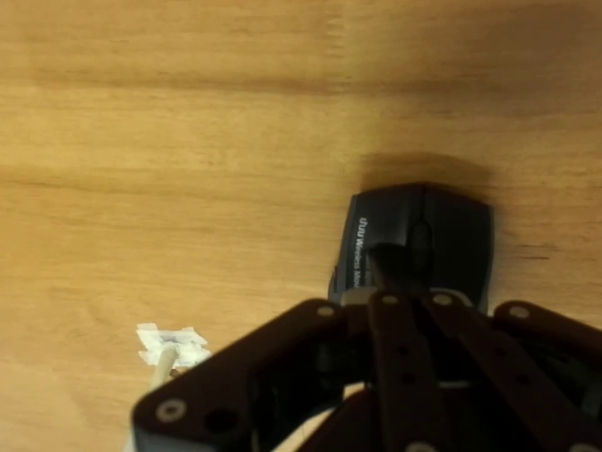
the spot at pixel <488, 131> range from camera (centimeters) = 17
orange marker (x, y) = no orange marker in this image
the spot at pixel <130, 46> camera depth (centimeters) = 17
